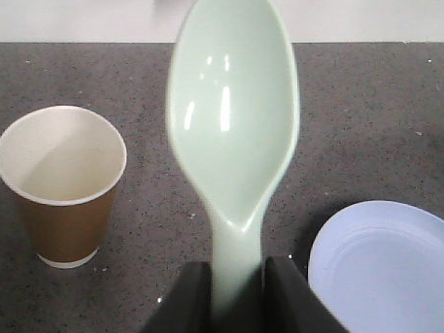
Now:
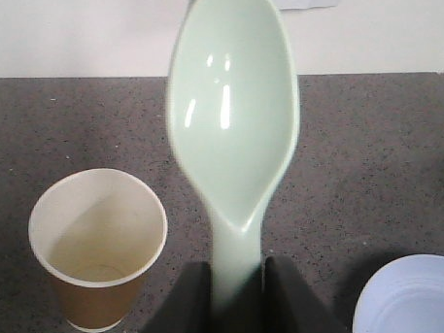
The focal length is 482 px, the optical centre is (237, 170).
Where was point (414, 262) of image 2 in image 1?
[370, 208]
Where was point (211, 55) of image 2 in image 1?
moved
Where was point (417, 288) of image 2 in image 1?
[374, 232]
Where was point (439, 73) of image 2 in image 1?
[405, 42]
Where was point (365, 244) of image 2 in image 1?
[327, 194]
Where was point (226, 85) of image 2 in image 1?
moved
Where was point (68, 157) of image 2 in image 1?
hidden
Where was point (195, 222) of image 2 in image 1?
[165, 174]
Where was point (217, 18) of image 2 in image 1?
moved
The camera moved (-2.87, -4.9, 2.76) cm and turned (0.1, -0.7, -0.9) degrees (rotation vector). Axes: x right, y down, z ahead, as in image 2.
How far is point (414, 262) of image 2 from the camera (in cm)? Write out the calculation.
Match in image 1: (370, 208)
Lens distortion: small
Corrected for the turn = (370, 208) rotated by (-0.1, 0.7, 0.9) degrees = (376, 211)
Shift in y = 211 - 262 = -51 px
Pixels from centre = 211 - 170 = 41 px
Depth = (focal length * move down - pixels from centre * move ahead) / shift = (482 * (-4.9) - 41 * 2.76) / (-51) = (-2361.8 - 113.16) / (-51) = -2474.96 / (-51) = 48.5 cm
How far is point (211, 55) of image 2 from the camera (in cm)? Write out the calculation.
Match in image 1: it moved, so can't triangulate
Estimated depth ≈ 13.6 cm
